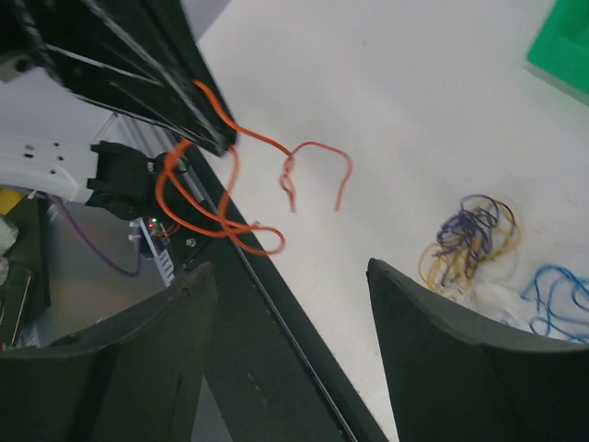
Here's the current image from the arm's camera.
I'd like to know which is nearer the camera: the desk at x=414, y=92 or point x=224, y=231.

the desk at x=414, y=92

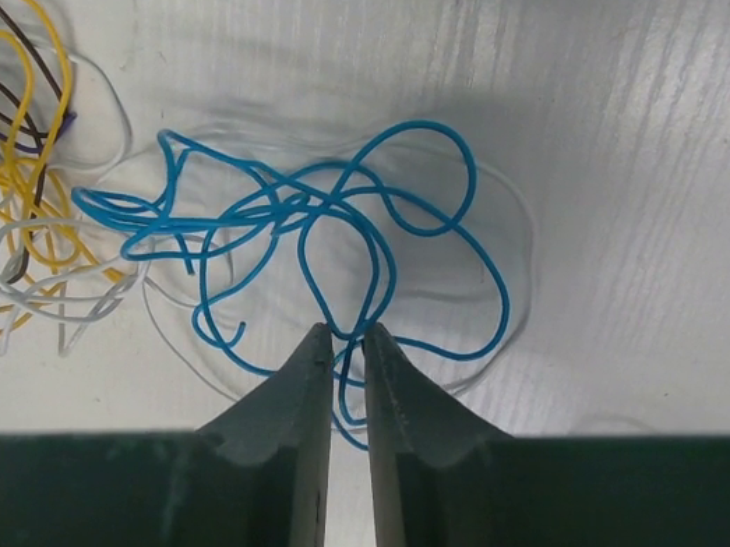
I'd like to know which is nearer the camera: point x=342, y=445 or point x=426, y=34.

point x=426, y=34

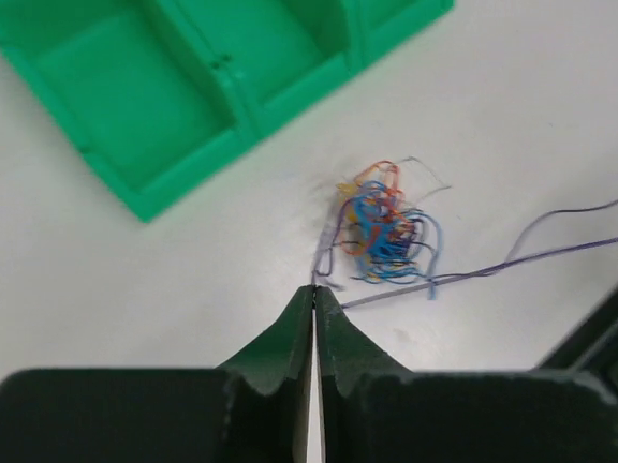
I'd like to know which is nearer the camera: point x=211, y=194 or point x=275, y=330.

point x=275, y=330

